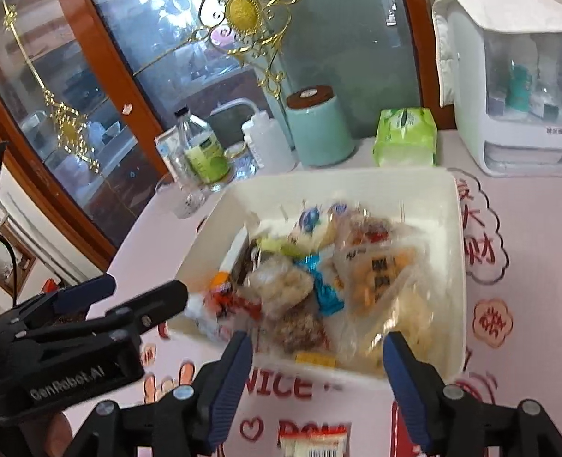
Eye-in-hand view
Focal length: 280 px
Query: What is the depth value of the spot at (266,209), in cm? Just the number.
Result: 44.1
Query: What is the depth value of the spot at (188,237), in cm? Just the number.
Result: 53.2
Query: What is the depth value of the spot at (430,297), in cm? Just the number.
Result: 26.3
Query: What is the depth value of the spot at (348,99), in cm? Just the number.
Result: 53.2
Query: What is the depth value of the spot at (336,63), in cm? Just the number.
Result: 48.2
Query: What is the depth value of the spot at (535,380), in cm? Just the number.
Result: 15.9
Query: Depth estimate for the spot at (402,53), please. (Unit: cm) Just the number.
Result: 43.2
